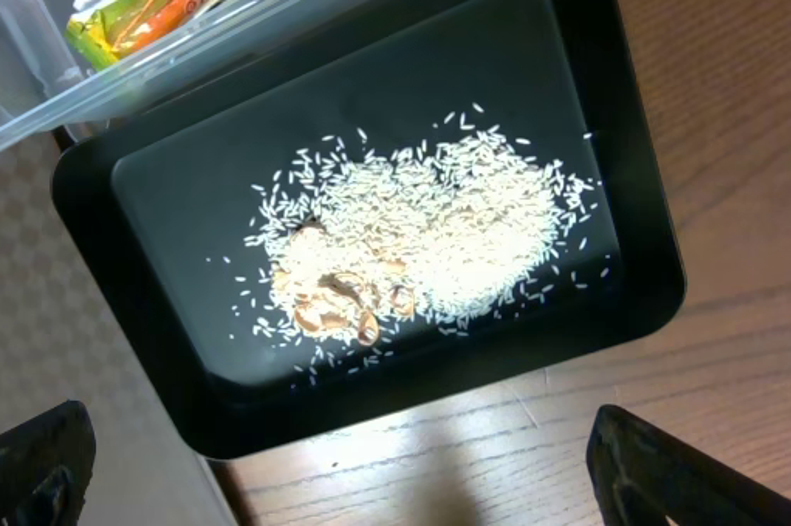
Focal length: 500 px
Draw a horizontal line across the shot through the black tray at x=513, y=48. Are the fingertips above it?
no
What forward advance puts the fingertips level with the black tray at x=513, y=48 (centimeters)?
~19.3 cm
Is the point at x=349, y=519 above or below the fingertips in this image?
below
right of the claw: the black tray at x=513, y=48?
yes
